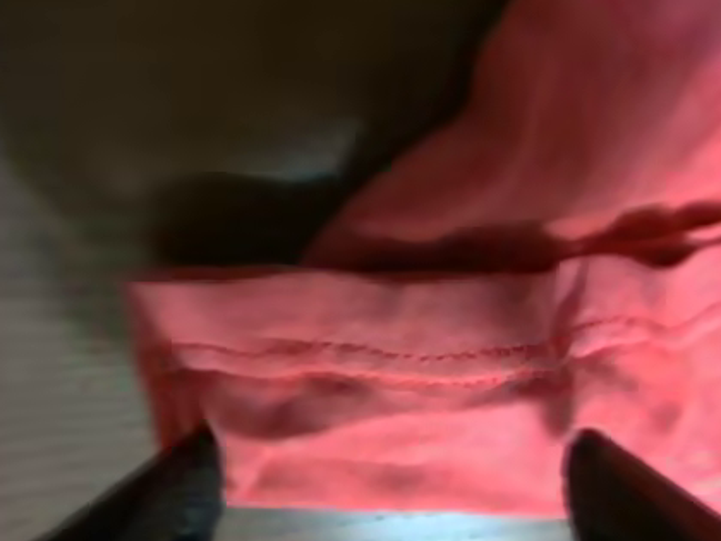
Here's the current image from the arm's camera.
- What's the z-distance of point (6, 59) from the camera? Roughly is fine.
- 0.08 meters
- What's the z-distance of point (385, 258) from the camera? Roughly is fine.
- 0.09 meters
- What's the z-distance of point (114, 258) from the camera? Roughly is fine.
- 0.09 meters
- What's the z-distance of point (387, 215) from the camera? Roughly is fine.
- 0.09 meters
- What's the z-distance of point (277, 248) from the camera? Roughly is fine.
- 0.10 meters
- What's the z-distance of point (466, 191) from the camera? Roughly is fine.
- 0.08 meters
